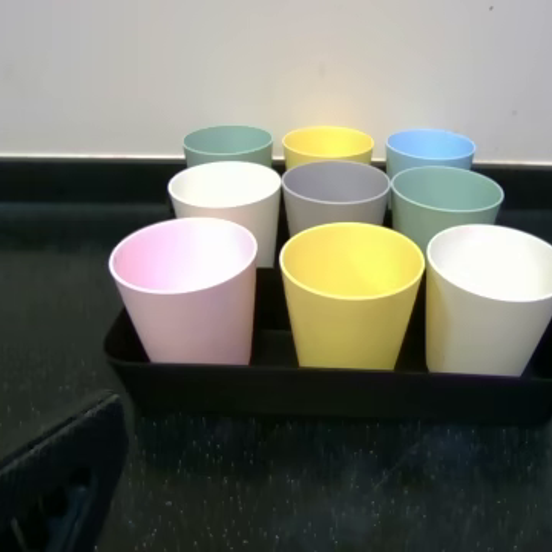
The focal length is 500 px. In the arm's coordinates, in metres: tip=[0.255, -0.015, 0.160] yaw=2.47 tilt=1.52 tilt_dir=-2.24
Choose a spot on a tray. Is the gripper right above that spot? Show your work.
Tray: at (347, 390)
Where the gripper would land: below the image
Error right in the image ~ 0.002 m
Error up in the image ~ 0.133 m
Image right, in the arm's axes = (cos(yaw), sin(yaw)) = (cos(2.47), sin(2.47)) = (-0.783, 0.622)
Image up, in the arm's axes = (-sin(yaw), cos(yaw)) = (-0.622, -0.783)
Move = error right * image right + error up * image up = 0.002 * (-0.783, 0.622) + 0.133 * (-0.622, -0.783) = (-0.084, -0.103) m
Goal = tip + move = (0.255, -0.015) + (-0.084, -0.103) = (0.171, -0.118) m
Distance to move = sqrt((-0.084)**2 + (-0.103)**2) = 0.133 m
Lined up (within 0.02 m)? 0.133 >= 0.02, so no
